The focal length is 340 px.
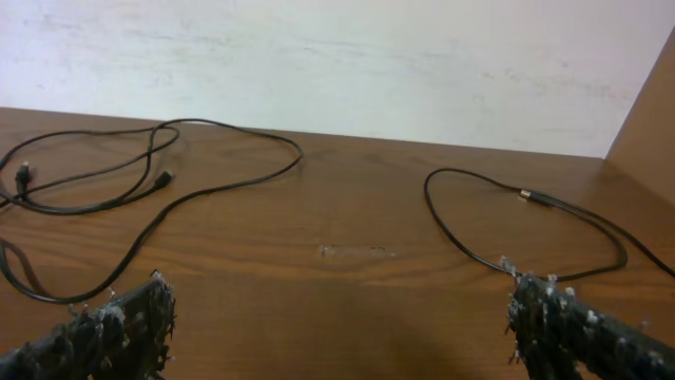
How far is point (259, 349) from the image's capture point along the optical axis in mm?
258

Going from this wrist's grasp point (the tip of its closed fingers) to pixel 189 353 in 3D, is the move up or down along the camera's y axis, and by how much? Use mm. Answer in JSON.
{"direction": "down", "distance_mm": 86}

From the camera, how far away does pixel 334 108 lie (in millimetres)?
588

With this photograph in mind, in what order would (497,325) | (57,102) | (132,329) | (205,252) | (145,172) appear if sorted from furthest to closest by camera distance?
(57,102)
(145,172)
(205,252)
(497,325)
(132,329)

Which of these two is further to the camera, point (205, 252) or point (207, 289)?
point (205, 252)

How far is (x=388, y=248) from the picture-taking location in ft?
1.223

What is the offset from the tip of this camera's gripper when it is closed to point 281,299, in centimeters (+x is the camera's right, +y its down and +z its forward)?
(-4.7, 6.2, 20.6)

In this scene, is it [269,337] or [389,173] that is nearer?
[269,337]

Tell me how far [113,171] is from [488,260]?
47.7 centimetres

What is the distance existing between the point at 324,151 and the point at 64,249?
14.11 inches

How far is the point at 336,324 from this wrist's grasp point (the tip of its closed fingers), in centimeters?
20.5

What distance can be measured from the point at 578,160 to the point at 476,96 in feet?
0.792

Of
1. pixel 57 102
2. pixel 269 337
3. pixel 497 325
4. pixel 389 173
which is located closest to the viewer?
pixel 269 337

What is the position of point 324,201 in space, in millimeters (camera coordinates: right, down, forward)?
(-13, 16, 437)

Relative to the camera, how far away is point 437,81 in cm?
57.0

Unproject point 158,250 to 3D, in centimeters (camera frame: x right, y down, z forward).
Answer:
(-17.3, 6.1, 33.6)

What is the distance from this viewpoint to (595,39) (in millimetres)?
545

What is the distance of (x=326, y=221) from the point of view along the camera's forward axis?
0.403 m

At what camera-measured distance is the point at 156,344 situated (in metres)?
0.087

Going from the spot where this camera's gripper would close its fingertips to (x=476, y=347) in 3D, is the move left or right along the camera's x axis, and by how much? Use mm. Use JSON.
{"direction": "right", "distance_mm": 116}

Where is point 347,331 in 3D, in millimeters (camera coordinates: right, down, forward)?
(11, 117, 279)

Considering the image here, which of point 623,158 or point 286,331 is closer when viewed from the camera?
point 286,331

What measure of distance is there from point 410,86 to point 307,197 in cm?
27.9

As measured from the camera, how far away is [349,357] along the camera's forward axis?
0.260 m

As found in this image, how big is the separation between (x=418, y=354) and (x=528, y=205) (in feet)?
1.036

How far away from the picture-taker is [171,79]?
560 millimetres

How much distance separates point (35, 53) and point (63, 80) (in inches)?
1.98
